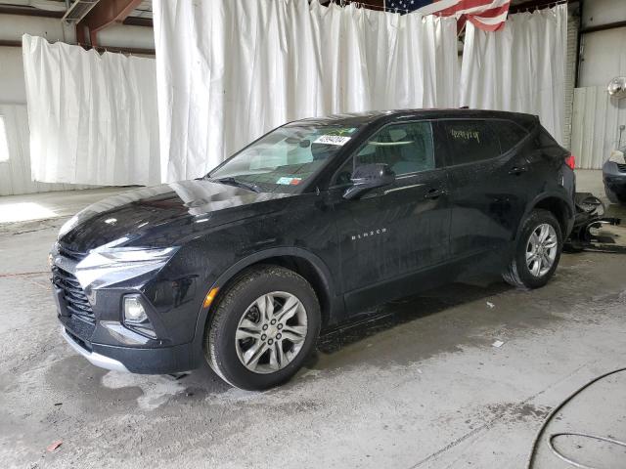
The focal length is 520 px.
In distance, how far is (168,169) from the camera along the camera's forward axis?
560 centimetres

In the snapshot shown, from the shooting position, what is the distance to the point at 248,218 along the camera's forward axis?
2809 mm

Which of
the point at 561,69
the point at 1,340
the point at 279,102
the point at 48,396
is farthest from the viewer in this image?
the point at 561,69

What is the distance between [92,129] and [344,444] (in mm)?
10694

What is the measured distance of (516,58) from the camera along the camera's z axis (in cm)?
888

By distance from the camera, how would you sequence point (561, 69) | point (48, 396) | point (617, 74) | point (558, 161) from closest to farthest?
point (48, 396) < point (558, 161) < point (561, 69) < point (617, 74)

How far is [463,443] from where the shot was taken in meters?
2.44

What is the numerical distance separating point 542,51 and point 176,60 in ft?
21.5

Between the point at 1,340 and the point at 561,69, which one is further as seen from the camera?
the point at 561,69

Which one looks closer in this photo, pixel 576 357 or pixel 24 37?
pixel 576 357

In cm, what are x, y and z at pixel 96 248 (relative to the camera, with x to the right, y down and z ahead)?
(-112, 7, 271)

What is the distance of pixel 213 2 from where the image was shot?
563cm

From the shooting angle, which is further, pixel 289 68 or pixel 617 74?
pixel 617 74

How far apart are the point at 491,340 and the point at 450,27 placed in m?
5.95

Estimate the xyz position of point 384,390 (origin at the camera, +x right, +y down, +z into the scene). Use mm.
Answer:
(404, 877, 2943)

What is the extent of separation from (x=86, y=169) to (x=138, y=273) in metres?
10.0

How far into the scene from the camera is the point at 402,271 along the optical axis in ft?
11.4

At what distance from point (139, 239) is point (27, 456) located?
3.70 feet

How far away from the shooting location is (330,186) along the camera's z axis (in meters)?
3.15

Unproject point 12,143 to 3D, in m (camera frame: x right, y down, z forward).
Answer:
(-7.37, -2.24, 12.83)

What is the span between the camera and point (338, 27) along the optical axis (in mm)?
6824

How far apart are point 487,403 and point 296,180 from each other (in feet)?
5.42

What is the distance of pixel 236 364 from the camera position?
2783mm
